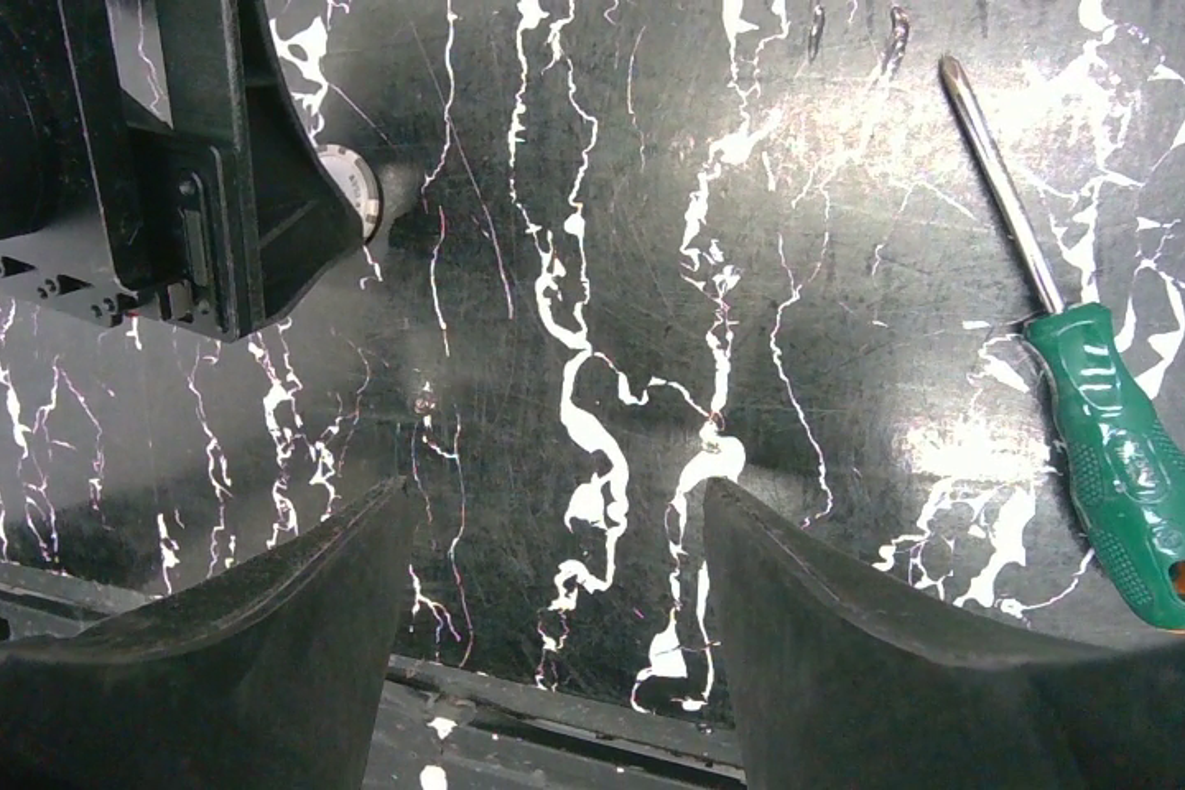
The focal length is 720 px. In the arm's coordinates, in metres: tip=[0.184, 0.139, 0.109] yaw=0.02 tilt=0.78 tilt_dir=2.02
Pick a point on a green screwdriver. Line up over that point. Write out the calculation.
Green screwdriver: pixel (1126, 443)
Spot straight below the gripper: (667, 409)
Offset right in the image ~ 0.122 m
Offset up in the image ~ 0.004 m
Image right, in the arm's axes = (cos(yaw), sin(yaw)) = (cos(0.02), sin(0.02)) = (1.000, 0.020)
Image up, in the arm's axes = (-sin(yaw), cos(yaw)) = (-0.020, 1.000)
Move = offset right * image right + offset up * image up = 0.122 * (1.000, 0.020) + 0.004 * (-0.020, 1.000) = (0.122, 0.006) m
New position = tip + move = (0.184, 0.139) + (0.122, 0.006) = (0.306, 0.145) m
Distance to move = sqrt(0.122**2 + 0.006**2) = 0.122 m
Lined up already (within 0.02 m)? 0.122 >= 0.02, so no
